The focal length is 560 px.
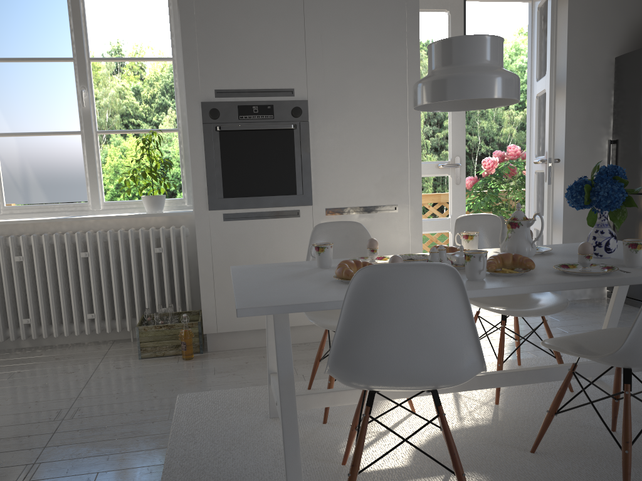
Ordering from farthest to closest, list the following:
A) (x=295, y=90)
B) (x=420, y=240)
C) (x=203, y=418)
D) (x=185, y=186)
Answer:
(x=185, y=186) > (x=420, y=240) > (x=295, y=90) > (x=203, y=418)

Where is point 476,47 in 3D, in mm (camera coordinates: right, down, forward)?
(519, -717, 1850)

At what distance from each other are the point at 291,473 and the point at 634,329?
1.10m

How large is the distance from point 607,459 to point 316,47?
252 centimetres

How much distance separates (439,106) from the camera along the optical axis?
2.18 meters

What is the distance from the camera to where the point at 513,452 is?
200cm

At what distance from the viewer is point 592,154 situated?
4.16 metres

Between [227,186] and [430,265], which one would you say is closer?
[430,265]

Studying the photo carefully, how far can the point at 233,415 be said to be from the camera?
2418mm

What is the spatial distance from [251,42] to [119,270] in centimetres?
168

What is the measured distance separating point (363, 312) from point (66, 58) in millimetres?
3119

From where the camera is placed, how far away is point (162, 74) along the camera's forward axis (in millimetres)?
11595

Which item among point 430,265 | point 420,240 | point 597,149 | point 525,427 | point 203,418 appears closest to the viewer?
point 430,265

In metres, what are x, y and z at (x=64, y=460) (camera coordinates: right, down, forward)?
(-0.97, 0.75, 2.10)

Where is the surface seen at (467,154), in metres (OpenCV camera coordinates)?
(3.45, -2.54, 13.10)

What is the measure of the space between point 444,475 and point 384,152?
203 cm

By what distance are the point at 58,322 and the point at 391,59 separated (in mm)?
2634

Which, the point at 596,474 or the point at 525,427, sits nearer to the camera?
the point at 596,474

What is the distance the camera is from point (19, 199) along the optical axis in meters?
3.67

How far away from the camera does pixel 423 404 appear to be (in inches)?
96.6

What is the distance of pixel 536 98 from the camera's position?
13.9 ft

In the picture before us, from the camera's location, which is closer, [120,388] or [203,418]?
[203,418]

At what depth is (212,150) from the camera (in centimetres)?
316
